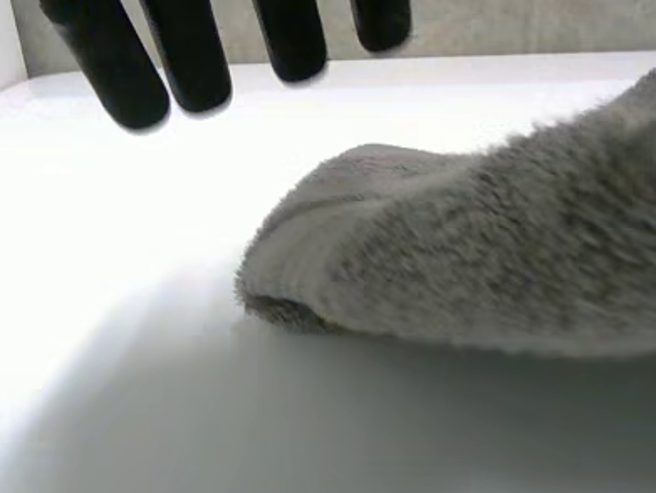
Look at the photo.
hey which is further back, point column 440, row 66 or point column 170, row 203
point column 440, row 66
the depth at point column 374, row 363 in m? A rough figure will do.
0.25
Which lies at a shorter distance from the camera: point column 311, row 435 or point column 140, row 346?
point column 311, row 435
I'd like the distance from the camera to point column 484, row 401. Use m. A rough figure will do.
0.23
Tell me the distance between the camera and point column 116, row 151. Use m. A rough figure will do.
0.48
Next, the distance between point column 440, row 66 and point column 116, row 151. Use m. A rough figure will do.
0.35
how far away is point column 170, row 203 from point column 140, row 346
Use m. A rough figure will do.
0.14
